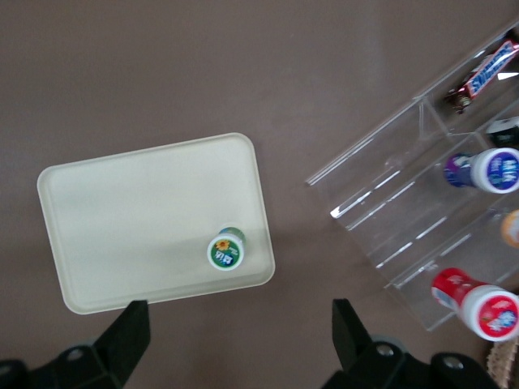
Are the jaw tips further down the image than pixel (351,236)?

Yes.

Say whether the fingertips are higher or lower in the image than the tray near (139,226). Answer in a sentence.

In the image, the fingertips appear lower than the tray near (139,226).

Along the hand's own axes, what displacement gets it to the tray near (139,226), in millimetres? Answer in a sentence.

Go 212mm to the left, 53mm down and 391mm forward.

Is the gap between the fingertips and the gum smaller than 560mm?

Yes.

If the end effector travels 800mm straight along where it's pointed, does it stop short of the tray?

No.

